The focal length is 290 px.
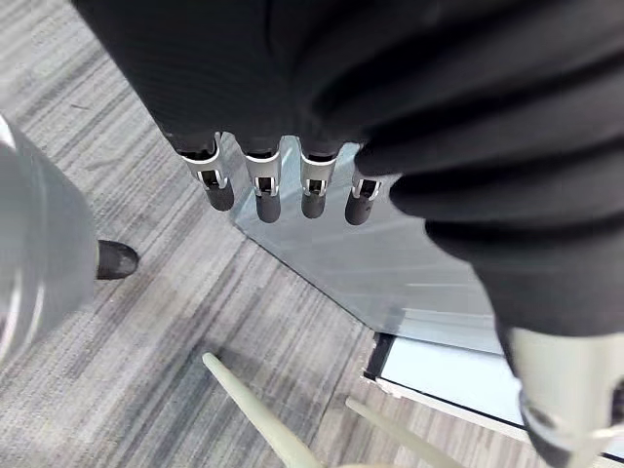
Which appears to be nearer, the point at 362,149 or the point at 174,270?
the point at 362,149

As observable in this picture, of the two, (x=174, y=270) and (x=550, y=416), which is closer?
(x=550, y=416)

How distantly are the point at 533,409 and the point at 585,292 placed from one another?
0.086 m

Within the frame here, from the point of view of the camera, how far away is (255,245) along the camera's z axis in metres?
0.660

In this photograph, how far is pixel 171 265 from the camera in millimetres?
575

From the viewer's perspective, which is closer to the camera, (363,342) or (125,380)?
(125,380)

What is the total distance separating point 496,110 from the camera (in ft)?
0.162

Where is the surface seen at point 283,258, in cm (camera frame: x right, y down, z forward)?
(-8.0, 3.3, 65.7)

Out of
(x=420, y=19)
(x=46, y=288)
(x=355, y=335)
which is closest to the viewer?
(x=420, y=19)

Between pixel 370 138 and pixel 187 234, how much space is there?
59.3 centimetres

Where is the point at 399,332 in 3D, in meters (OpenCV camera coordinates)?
(0.207, 0.228, 0.761)

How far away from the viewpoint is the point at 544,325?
0.083m

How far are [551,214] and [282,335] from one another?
66.7 centimetres

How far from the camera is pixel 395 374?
74.7 centimetres

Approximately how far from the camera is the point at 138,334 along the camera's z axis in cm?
54.1

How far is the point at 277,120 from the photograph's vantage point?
7.5 centimetres

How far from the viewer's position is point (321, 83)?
60mm

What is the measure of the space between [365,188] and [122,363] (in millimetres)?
587

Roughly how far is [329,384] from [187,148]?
0.732m

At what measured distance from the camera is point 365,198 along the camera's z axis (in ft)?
0.487

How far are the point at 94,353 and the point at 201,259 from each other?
0.763ft

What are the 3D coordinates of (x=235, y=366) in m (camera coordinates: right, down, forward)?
(-0.174, 0.253, 0.616)

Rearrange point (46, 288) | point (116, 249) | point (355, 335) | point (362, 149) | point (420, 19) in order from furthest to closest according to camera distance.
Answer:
point (355, 335) > point (116, 249) > point (46, 288) > point (362, 149) > point (420, 19)
